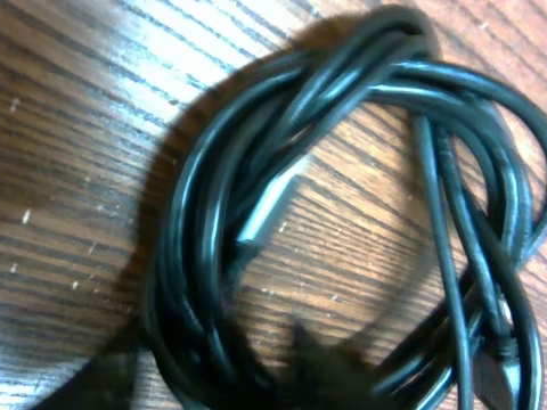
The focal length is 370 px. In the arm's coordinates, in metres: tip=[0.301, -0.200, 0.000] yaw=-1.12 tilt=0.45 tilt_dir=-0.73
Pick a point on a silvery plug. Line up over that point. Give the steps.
Silvery plug: at (270, 205)
Where the gripper would land: (216, 336)
Error right in the image ~ 0.015 m
Error up in the image ~ 0.034 m
Image right, in the arm's axes = (cos(yaw), sin(yaw)) = (cos(-1.12), sin(-1.12)) = (0.436, -0.900)
Image up, in the arm's axes = (-sin(yaw), cos(yaw)) = (0.900, 0.436)
Move = error right * image right + error up * image up = 0.015 * (0.436, -0.900) + 0.034 * (0.900, 0.436) = (0.037, 0.001) m
Goal = tip + move = (0.301, -0.200) + (0.037, 0.001) = (0.338, -0.199) m
Distance to move = sqrt(0.037**2 + 0.001**2) = 0.037 m
Lined up already (within 0.02 m)? 0.037 >= 0.02, so no
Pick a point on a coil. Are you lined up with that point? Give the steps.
Coil: at (356, 205)
Where the gripper would land: (216, 336)
Error right in the image ~ 0.050 m
Error up in the image ~ 0.028 m
Image right, in the arm's axes = (cos(yaw), sin(yaw)) = (cos(-1.12), sin(-1.12)) = (0.436, -0.900)
Image up, in the arm's axes = (-sin(yaw), cos(yaw)) = (0.900, 0.436)
Move = error right * image right + error up * image up = 0.050 * (0.436, -0.900) + 0.028 * (0.900, 0.436) = (0.047, -0.033) m
Goal = tip + move = (0.301, -0.200) + (0.047, -0.033) = (0.348, -0.233) m
Distance to move = sqrt(0.047**2 + (-0.033)**2) = 0.057 m
Lined up (within 0.02 m)? 0.057 >= 0.02, so no
